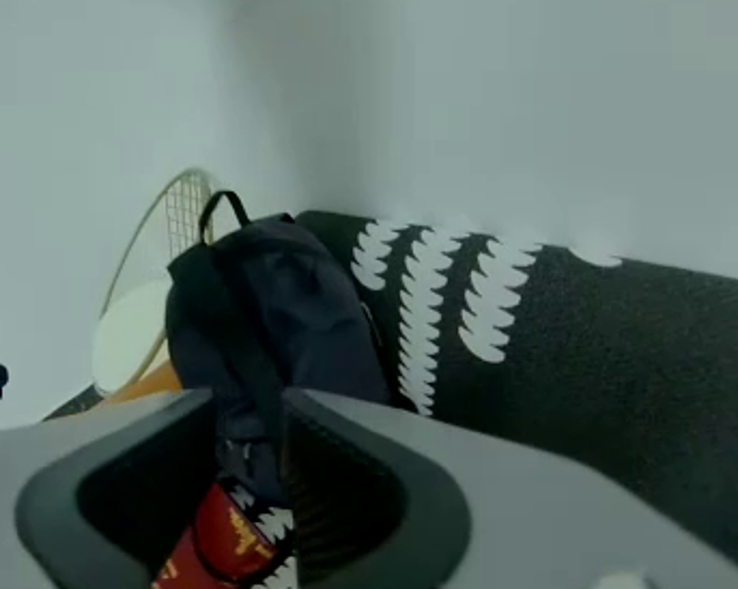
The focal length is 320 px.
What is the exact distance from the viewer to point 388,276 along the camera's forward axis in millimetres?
436

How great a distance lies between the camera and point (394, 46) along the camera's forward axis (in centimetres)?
28.4

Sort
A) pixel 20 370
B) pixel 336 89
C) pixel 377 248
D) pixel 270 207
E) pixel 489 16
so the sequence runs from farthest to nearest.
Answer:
pixel 20 370 → pixel 270 207 → pixel 377 248 → pixel 336 89 → pixel 489 16

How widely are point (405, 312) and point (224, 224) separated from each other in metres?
0.446

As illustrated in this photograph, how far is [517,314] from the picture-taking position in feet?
1.170

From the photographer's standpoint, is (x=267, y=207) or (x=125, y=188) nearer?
(x=267, y=207)

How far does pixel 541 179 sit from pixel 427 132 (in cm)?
12.5

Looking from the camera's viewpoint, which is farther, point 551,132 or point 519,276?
point 519,276

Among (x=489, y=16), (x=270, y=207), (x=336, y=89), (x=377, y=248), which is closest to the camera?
(x=489, y=16)

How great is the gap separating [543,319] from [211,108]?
0.573 meters

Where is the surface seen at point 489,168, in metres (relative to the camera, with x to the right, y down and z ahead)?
(0.129, -0.123, 0.329)

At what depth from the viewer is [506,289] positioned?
1.174 feet

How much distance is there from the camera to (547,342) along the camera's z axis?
346 mm

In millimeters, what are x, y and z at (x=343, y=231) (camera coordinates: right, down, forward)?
(-35, -92, 475)

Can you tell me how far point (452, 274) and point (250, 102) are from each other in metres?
0.382

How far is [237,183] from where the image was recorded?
55.7cm

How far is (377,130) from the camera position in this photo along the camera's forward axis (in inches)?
14.30

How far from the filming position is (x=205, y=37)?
36.3 cm

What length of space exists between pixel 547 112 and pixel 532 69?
0.128ft

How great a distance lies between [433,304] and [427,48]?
278mm

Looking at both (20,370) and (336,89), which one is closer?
(336,89)

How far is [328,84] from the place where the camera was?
34.9cm

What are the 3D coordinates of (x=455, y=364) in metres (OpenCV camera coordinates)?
(0.106, 0.085, 0.418)
